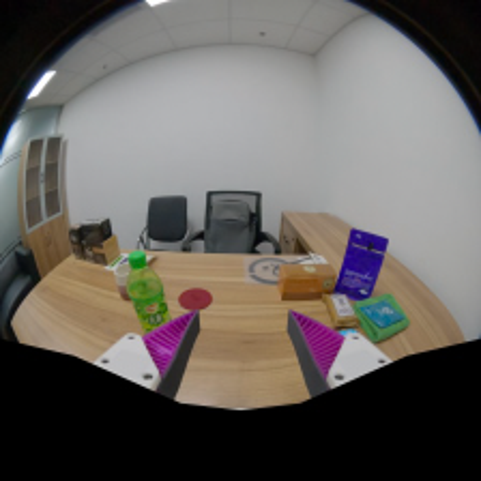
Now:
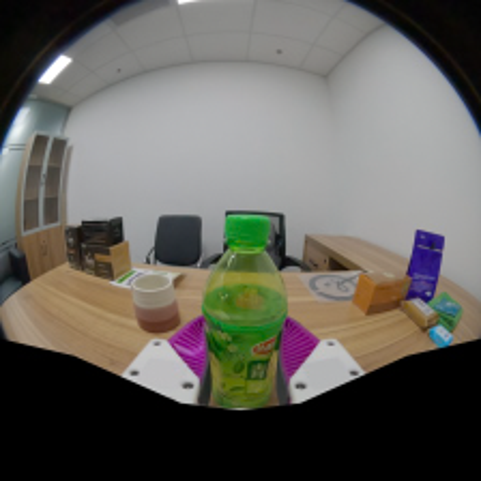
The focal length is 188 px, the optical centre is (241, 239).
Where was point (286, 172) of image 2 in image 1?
[267, 151]
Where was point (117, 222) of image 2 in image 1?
[106, 223]
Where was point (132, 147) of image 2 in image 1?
[122, 135]
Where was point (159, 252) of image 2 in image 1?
[152, 230]
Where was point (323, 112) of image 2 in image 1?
[307, 91]
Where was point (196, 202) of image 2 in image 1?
[182, 183]
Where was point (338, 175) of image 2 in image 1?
[321, 152]
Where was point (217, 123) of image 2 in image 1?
[200, 107]
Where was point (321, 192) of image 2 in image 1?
[302, 169]
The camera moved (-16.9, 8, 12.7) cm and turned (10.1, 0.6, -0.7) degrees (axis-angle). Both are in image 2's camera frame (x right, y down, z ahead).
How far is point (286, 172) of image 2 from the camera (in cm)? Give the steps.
Same point in image 1: (267, 151)
Lens distortion: too large to triangulate
Depth by eye ≈ 154.1 cm
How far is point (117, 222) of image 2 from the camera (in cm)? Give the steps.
Same point in image 1: (106, 223)
Lens distortion: too large to triangulate
Depth by eye ≈ 42.7 cm
